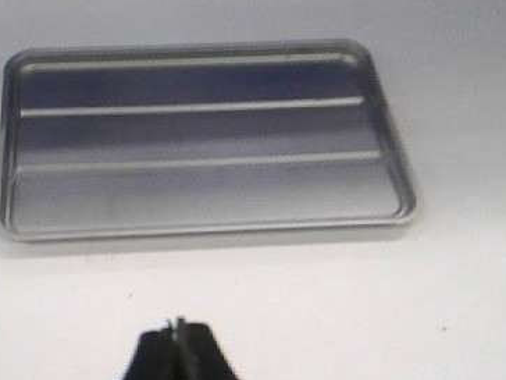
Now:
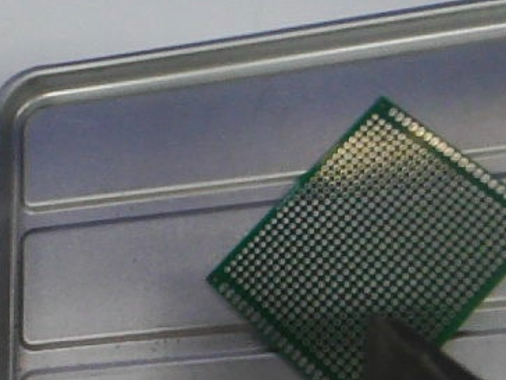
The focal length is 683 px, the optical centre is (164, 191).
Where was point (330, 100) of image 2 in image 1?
[180, 78]
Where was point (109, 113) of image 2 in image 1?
[68, 75]
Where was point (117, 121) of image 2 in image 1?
[72, 79]
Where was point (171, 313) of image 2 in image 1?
[95, 158]
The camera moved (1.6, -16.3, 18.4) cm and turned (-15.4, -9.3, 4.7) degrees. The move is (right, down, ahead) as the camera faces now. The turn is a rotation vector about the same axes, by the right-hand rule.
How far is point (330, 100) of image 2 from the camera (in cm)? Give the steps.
Match in image 1: (180, 78)
Lens distortion: small
With the camera's turn undone = (180, 78) rotated by (15.4, 9.3, -4.7) degrees = (281, -134)
Shift in y = -134 − 100 = -234 px
Pixels from centre = -134 − 191 = -325 px
Depth = (focal length × move down − pixels from centre × move ahead) ÷ shift = (683 × (-16.3) − (-325) × 18.4) ÷ (-234) = (-11132.9 − (-5980)) ÷ (-234) = -5152.9 ÷ (-234) = 22.0 cm
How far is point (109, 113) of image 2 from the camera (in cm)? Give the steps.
Match in image 1: (68, 75)
Lens distortion: small
With the camera's turn undone = (68, 75) rotated by (15.4, 9.3, -4.7) degrees = (159, -121)
Shift in y = -121 − 113 = -234 px
Pixels from centre = -121 − 191 = -312 px
Depth = (focal length × move down − pixels from centre × move ahead) ÷ shift = (683 × (-16.3) − (-312) × 18.4) ÷ (-234) = (-11132.9 − (-5740.8)) ÷ (-234) = -5392.1 ÷ (-234) = 23.0 cm
